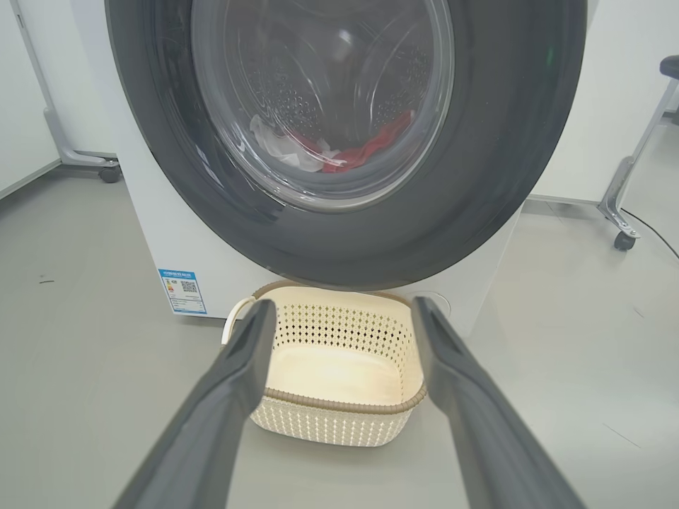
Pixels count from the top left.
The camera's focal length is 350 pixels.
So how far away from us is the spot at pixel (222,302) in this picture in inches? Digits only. 25.1
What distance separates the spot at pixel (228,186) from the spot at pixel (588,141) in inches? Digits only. 42.3
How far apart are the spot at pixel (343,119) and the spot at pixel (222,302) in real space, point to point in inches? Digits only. 15.1
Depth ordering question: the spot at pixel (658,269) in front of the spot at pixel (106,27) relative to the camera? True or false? False
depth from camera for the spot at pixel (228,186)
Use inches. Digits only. 18.6
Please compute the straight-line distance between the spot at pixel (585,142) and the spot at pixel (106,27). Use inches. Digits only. 46.5
